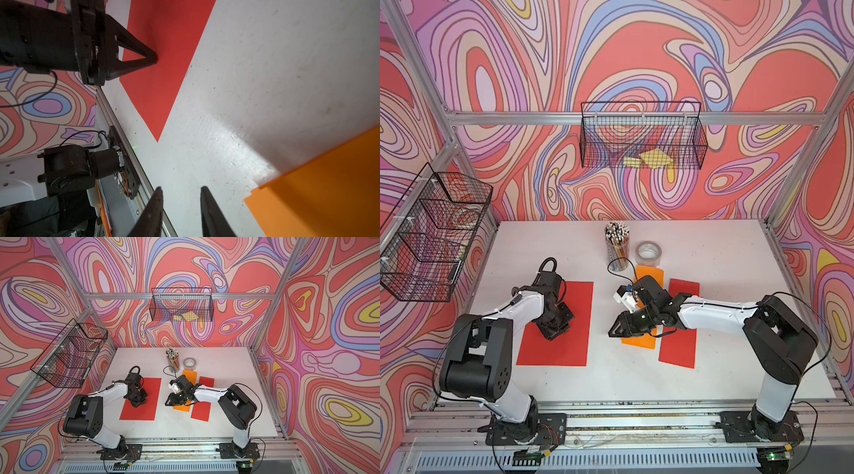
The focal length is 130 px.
Range to the orange paper seen at (320, 195), in cm? Answer: 8.8 cm
gripper to the orange paper seen at (320, 195): go left or go right? Answer: right
